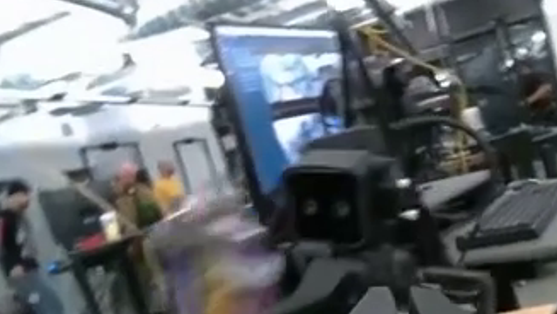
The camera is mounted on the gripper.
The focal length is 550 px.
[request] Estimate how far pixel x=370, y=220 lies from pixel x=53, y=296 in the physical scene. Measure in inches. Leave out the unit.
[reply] 190.5
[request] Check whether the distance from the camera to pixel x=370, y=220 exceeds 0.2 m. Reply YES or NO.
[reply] YES
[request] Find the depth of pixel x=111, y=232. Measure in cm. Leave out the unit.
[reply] 464.8
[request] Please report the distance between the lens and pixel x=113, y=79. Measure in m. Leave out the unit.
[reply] 5.609
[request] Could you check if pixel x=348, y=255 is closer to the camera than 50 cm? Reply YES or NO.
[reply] YES
